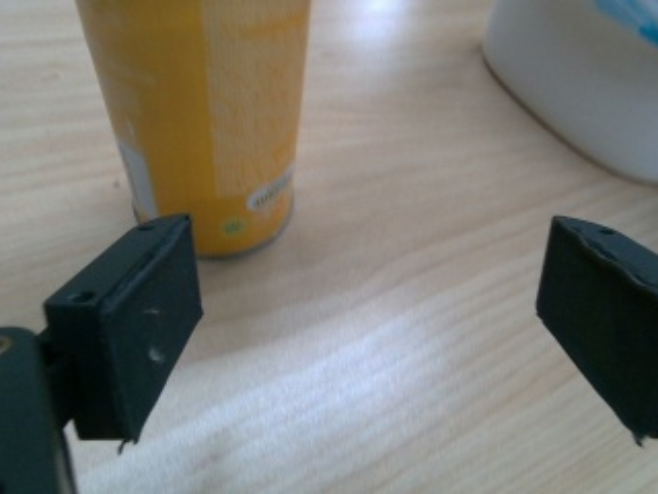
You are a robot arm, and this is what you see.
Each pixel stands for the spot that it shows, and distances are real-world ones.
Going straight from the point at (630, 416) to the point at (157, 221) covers 9.9 centimetres.
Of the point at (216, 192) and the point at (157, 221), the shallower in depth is the point at (157, 221).
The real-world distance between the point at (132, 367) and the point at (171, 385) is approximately 7.7 centimetres.
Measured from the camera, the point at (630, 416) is 7.5 centimetres away.
